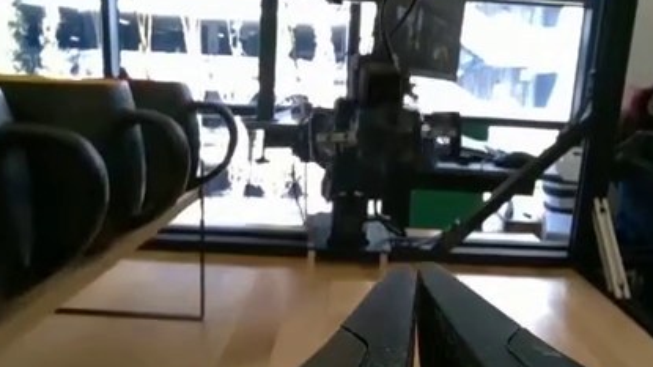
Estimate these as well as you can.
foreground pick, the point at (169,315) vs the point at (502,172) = point at (169,315)
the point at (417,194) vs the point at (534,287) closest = point at (534,287)
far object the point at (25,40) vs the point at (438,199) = point at (25,40)
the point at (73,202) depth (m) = 0.25
